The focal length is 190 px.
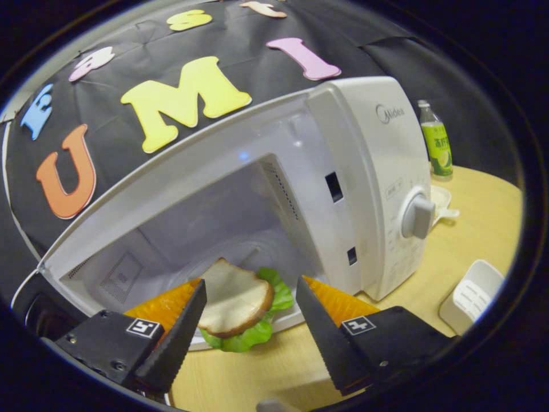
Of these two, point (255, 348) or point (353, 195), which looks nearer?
point (353, 195)

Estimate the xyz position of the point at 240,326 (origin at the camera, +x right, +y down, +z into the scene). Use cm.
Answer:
(-3.1, 15.0, 15.8)

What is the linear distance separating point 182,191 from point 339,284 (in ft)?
0.611

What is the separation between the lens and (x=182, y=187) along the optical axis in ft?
0.325

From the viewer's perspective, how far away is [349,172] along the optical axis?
118 mm

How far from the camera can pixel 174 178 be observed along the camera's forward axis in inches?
3.78

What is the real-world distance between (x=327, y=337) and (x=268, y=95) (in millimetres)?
620

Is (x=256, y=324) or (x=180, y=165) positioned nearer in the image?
(x=180, y=165)

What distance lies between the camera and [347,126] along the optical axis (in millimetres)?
94

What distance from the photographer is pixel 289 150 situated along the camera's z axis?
10.9 cm

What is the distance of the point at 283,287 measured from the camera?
0.218 meters

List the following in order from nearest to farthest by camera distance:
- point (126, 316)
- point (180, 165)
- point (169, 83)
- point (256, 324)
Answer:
1. point (126, 316)
2. point (180, 165)
3. point (256, 324)
4. point (169, 83)

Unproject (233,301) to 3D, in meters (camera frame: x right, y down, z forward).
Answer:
(-0.046, 0.134, 0.193)

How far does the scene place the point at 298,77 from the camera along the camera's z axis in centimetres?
47.5

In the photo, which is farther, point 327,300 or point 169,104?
point 169,104

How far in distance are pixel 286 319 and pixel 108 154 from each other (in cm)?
60.5

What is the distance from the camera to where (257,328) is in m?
0.161

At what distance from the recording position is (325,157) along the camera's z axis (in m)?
0.118

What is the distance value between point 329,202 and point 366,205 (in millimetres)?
29

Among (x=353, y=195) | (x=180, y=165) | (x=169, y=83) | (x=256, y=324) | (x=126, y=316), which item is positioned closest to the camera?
(x=126, y=316)

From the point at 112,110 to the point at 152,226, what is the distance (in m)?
0.445

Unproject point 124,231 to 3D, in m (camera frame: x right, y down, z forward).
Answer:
(-0.104, 0.020, 0.095)

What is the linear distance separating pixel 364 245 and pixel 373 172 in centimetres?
8.1
